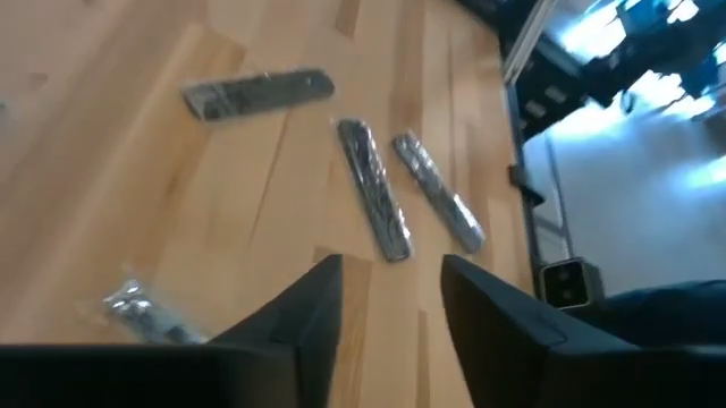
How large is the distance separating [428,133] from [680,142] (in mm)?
4567

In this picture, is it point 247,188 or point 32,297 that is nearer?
point 32,297

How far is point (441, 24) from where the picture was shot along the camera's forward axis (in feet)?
1.588

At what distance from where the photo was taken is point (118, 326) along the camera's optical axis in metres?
0.178

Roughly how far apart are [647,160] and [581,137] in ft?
3.089

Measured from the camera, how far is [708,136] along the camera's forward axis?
4.049m

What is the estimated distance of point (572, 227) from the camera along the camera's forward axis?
216.7 cm

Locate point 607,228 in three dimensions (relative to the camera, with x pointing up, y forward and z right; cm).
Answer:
(-13.6, 237.3, 157.7)

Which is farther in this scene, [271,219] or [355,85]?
[355,85]

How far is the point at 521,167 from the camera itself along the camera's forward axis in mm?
431

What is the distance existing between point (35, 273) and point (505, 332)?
0.208 meters

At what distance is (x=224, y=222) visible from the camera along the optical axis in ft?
0.745

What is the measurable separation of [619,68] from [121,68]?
0.719 metres

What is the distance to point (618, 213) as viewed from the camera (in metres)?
2.536

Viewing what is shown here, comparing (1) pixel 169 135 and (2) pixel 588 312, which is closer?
(1) pixel 169 135

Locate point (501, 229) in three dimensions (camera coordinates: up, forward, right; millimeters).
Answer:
(-22, 370, 138)

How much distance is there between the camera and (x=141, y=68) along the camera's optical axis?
0.786ft
